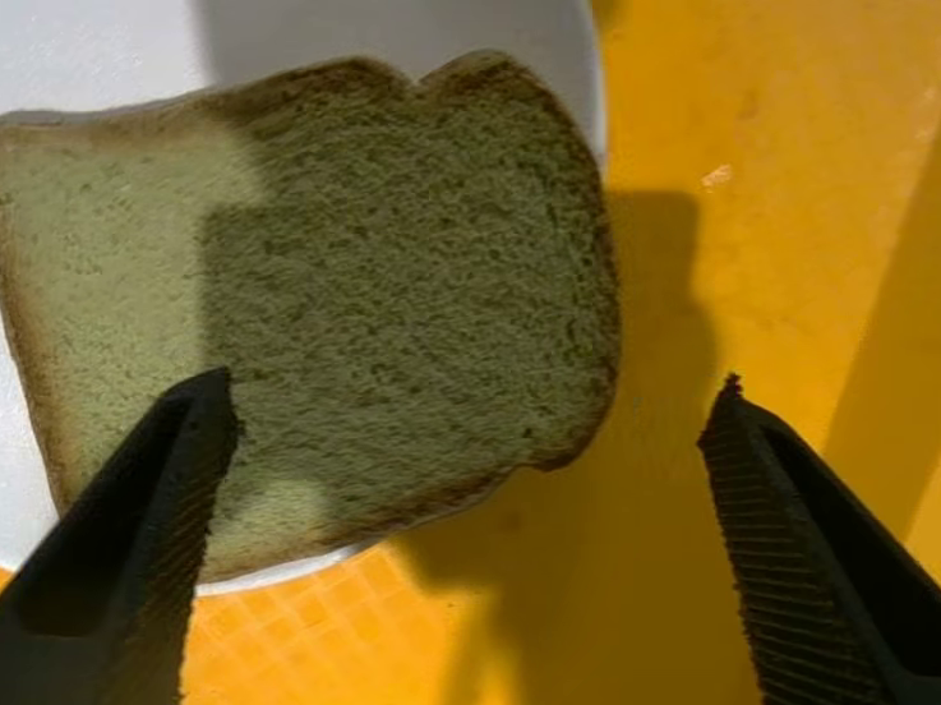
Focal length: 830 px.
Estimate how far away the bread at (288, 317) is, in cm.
17.1
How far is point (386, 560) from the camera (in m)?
0.227
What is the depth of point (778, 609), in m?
0.101
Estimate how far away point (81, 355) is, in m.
0.167
